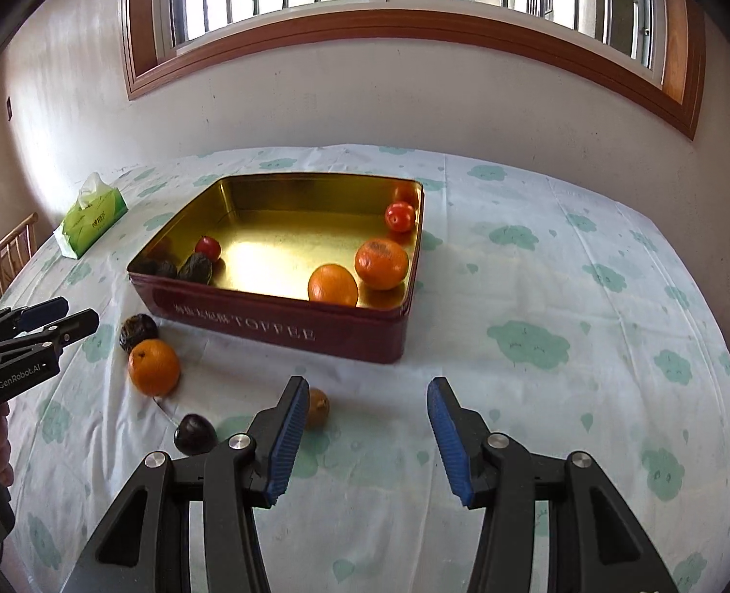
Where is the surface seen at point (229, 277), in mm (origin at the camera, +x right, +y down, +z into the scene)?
(-125, -18, 256)

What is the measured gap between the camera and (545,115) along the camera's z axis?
0.44 metres

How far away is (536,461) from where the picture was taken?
6.4 centimetres

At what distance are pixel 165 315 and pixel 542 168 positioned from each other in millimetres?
696

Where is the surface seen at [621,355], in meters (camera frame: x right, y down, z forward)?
(0.223, 0.048, 0.184)

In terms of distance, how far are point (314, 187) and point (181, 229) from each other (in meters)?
0.15

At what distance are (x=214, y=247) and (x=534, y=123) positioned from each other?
0.61 m

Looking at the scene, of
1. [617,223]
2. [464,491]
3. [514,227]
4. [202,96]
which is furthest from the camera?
[202,96]

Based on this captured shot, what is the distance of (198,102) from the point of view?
0.58m

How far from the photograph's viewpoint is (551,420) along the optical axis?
0.16 metres

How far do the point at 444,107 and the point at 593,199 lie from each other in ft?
1.10

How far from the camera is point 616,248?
29.7 cm

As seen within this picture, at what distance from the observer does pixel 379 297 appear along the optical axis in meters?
0.23

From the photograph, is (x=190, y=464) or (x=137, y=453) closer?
(x=190, y=464)

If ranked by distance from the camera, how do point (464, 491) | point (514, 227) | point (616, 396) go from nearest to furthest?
point (464, 491) → point (616, 396) → point (514, 227)

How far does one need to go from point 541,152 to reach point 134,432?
75.3cm

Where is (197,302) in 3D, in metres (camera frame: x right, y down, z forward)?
(-0.120, 0.003, 0.189)

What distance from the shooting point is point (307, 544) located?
0.371ft

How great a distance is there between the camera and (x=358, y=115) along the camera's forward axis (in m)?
0.55

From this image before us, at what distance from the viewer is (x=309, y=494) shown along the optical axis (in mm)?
134

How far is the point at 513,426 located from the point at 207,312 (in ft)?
0.72

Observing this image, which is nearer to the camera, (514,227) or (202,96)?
(514,227)

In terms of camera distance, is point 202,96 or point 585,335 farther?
point 202,96
